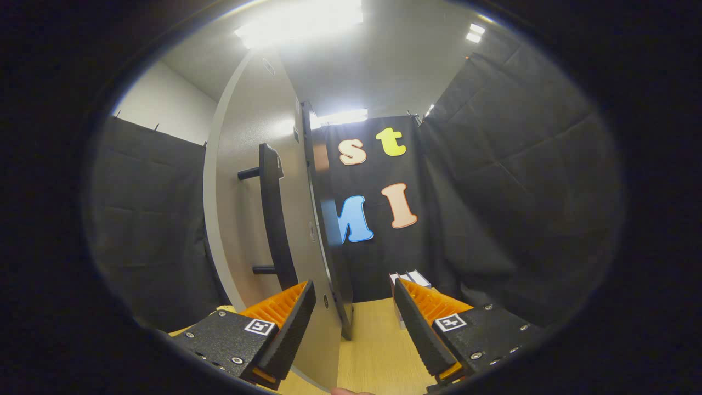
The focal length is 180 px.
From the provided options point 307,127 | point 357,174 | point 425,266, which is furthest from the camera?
point 357,174

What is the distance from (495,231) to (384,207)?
26.89 inches

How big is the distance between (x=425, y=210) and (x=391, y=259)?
41.1cm

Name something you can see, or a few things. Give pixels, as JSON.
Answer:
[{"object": "small white box", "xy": [410, 278]}, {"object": "counter", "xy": [373, 351]}]

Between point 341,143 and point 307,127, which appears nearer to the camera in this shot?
point 307,127

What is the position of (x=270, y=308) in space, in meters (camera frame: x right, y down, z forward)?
(-0.056, 0.077, 0.088)

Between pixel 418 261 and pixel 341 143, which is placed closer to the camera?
pixel 418 261

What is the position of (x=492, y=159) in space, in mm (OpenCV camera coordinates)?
(587, -220, 585)

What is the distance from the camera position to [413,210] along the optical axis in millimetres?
1090

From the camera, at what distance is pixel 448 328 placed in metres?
0.06

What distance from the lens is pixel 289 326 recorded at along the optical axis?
7.4 centimetres

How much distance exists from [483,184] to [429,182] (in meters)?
0.45

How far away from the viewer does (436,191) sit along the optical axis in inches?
41.35

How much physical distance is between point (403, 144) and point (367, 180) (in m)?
0.43

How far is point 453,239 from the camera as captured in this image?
89.5cm

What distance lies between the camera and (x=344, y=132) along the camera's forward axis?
132.4 cm

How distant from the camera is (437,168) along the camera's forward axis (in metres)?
1.08

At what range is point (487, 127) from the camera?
0.55 meters
